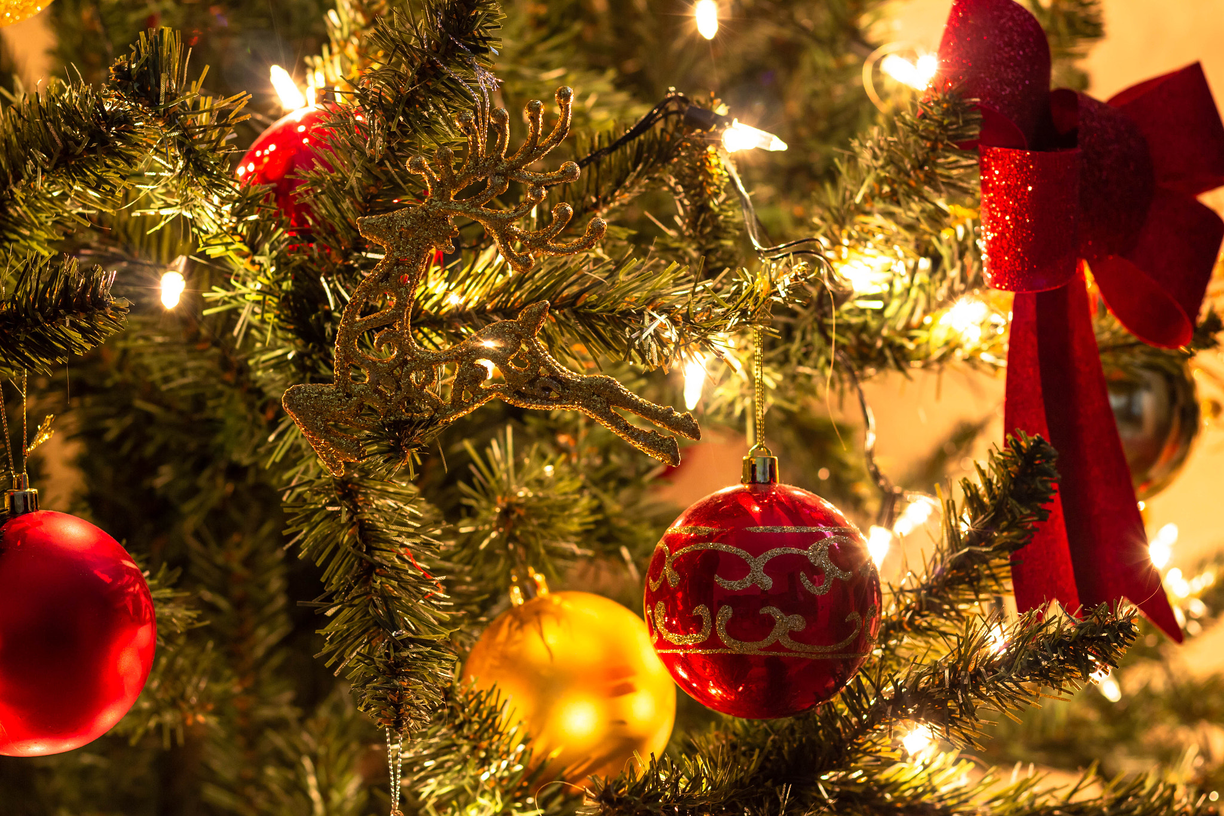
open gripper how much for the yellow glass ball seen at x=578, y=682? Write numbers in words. Six centimetres
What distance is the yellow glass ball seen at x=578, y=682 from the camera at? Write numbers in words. Thirty centimetres
